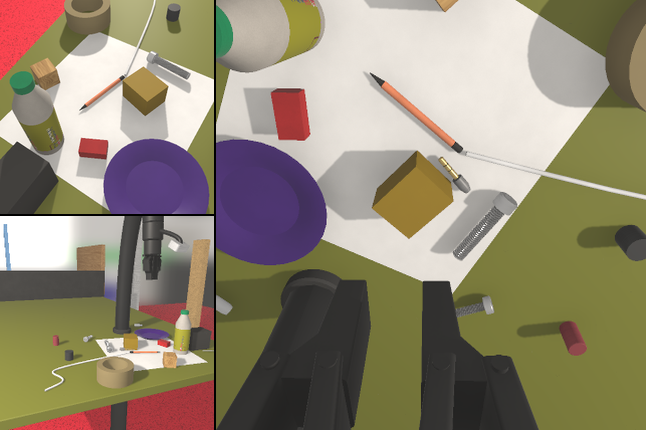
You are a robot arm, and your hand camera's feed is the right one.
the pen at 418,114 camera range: 36.8 cm.
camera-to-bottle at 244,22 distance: 20.7 cm.
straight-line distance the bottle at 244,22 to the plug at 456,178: 24.8 cm.
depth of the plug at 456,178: 40.2 cm.
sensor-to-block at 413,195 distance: 37.0 cm.
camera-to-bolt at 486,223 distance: 42.1 cm.
